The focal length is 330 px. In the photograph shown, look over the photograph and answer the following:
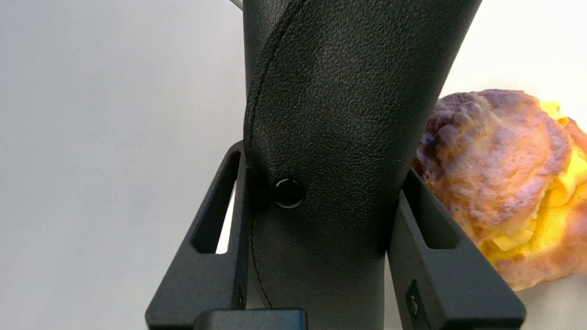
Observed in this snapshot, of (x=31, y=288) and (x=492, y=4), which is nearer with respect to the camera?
(x=492, y=4)

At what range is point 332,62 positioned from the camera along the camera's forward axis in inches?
2.82

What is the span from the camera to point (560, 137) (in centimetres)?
10.2

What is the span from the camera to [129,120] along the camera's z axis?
8.99 inches

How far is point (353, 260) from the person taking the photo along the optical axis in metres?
0.10

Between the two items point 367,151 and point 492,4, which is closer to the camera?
point 367,151

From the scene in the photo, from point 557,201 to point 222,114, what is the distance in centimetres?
20.8

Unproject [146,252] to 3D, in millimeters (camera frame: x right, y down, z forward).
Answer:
(-102, 61, 230)

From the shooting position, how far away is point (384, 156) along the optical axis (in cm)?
8.2

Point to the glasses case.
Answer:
[336, 102]

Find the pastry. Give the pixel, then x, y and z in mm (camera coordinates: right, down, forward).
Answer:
(511, 179), at (65, 4, 99)

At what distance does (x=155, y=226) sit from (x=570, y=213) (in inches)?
8.87

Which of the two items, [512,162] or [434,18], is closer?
[434,18]

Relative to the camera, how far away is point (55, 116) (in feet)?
0.70

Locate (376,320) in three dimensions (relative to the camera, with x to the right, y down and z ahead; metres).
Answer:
(0.029, 0.055, 0.117)

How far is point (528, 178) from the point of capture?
0.324ft

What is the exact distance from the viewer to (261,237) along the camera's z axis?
9.9cm

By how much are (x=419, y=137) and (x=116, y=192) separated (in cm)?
20.8

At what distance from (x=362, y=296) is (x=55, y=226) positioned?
0.20 meters
